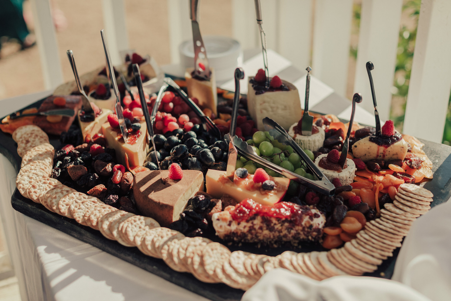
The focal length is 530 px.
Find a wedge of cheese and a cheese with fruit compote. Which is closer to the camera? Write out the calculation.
Wedge of cheese: pixel (203, 90), depth ≈ 86.0 cm
Cheese with fruit compote: pixel (269, 223), depth ≈ 60.2 cm
Comparison: 60.2 < 86.0
Closer to the camera: cheese with fruit compote
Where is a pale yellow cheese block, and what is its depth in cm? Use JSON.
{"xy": [240, 191], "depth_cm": 64.5}
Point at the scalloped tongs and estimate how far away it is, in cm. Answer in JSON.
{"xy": [190, 104], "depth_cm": 82.0}
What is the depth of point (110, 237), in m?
0.614
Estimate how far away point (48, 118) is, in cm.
82.7
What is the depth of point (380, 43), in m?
1.039
